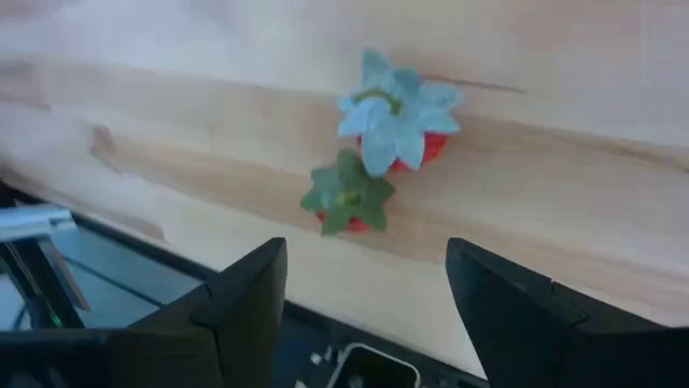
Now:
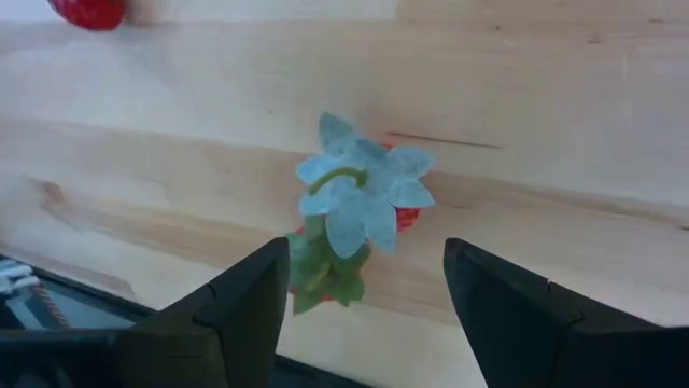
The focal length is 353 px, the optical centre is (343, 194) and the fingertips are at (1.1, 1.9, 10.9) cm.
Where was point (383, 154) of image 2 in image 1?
[417, 87]
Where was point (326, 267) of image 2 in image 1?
[355, 193]
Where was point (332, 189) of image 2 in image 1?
[370, 110]
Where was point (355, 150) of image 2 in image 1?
[392, 83]
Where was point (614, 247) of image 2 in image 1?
[620, 189]
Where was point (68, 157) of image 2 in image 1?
[122, 102]
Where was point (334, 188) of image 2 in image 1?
[372, 110]
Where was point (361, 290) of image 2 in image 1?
[384, 223]
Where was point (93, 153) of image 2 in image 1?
[146, 98]
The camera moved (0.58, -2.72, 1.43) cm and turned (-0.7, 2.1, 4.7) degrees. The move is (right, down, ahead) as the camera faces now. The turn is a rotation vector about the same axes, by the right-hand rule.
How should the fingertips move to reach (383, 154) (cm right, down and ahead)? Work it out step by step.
In image 1: (417, 87)
Lens distortion: small
With the camera's turn undone = (417, 87) rotated by (0.7, -2.1, -4.7) degrees = (395, 78)
Shift in y = 78 - 154 = -76 px
Pixels from centre = 78 - 194 = -116 px
Depth = (focal length × move down - pixels from centre × move ahead) / shift = (353 × (-2.72) - (-116) × 1.43) / (-76) = (-960.16 - (-165.88)) / (-76) = -794.28 / (-76) = 10.5 cm
Right of the camera = (x - centre x) × depth / focal length = (383 - 343) × 10.5 / 353 = 1.2 cm
Down from the camera = (y - centre y) × depth / focal length = (154 - 194) × 10.5 / 353 = -1.2 cm
Offset = (right, down, depth) - fingertips = (1.2, -1.2, 10.5) - (1.1, 1.9, 10.9) = (0.1, -3.1, -0.4) cm
Would closing now pinch that exact spot? no
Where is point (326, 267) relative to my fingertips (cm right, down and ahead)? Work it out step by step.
In image 1: (355, 193)
Lens distortion: small
With the camera's turn undone = (355, 193) rotated by (0.7, -2.1, -4.7) degrees = (342, 188)
Shift in y = 188 - 267 = -79 px
Pixels from centre = 188 - 194 = -6 px
Depth = (focal length × move down - pixels from centre × move ahead) / shift = (353 × (-2.72) - (-6) × 1.43) / (-79) = (-960.16 - (-8.58)) / (-79) = -951.58 / (-79) = 12.0 cm
Right of the camera = (x - centre x) × depth / focal length = (326 - 343) × 12.0 / 353 = -0.6 cm
Down from the camera = (y - centre y) × depth / focal length = (267 - 194) × 12.0 / 353 = 2.5 cm
Offset = (right, down, depth) - fingertips = (-0.6, 2.5, 12.0) - (1.1, 1.9, 10.9) = (-1.7, 0.6, 1.1) cm
Would closing now pinch that exact spot? maybe
